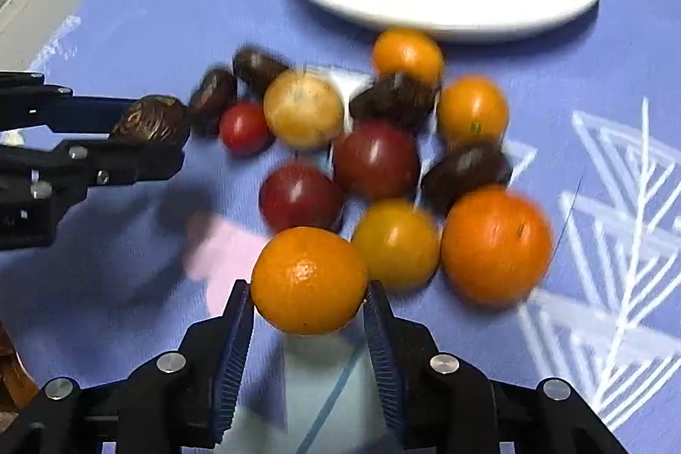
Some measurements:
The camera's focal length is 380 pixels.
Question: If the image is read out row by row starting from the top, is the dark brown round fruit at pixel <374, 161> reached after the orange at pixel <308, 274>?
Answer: no

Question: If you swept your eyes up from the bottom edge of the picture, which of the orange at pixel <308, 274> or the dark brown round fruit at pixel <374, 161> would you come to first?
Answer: the orange

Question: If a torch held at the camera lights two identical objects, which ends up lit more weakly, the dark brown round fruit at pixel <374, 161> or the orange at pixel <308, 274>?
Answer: the dark brown round fruit

